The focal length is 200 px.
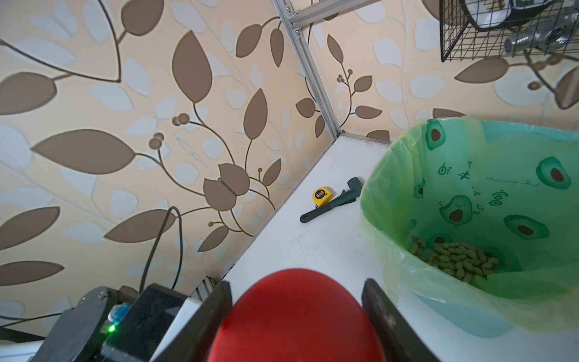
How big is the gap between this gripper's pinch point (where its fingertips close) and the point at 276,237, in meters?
0.60

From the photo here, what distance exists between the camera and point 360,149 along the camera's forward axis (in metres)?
0.74

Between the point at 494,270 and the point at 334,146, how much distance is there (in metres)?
0.57

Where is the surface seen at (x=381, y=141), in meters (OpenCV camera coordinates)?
(0.304, -0.118, 0.713)

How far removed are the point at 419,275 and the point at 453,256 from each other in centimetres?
26.6

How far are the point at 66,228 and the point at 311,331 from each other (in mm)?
672

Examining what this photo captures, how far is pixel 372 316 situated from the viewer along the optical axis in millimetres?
79

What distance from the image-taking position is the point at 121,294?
6.65 inches

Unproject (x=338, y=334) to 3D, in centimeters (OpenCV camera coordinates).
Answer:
(1.6, 5.3, 7.3)

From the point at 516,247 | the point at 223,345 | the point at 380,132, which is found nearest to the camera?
the point at 223,345

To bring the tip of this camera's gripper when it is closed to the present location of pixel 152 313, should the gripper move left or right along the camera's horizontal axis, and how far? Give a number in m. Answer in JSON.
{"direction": "left", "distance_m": 0.079}

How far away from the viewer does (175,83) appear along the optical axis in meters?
0.52

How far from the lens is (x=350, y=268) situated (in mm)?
503

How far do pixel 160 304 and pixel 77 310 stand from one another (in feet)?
0.42

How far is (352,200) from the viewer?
61.6cm

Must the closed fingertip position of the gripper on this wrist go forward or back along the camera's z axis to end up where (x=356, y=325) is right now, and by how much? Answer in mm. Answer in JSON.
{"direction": "back", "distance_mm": 20}

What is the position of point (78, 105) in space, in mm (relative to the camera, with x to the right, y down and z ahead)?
(-462, -142, 432)

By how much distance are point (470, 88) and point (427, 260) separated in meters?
0.36

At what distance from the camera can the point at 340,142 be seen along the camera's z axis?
2.692 ft

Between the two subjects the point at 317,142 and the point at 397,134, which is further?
the point at 317,142

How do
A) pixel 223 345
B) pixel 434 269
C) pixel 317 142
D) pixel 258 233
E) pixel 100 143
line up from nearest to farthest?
pixel 223 345
pixel 434 269
pixel 100 143
pixel 258 233
pixel 317 142

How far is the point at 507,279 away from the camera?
248mm

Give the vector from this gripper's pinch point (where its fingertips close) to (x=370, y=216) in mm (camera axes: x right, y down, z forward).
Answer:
(111, 3, 202)

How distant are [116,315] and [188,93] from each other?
52.2 cm

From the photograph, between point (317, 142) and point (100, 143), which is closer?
point (100, 143)

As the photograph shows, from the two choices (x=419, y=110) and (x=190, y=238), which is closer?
(x=419, y=110)

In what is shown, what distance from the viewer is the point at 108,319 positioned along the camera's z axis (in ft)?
0.50
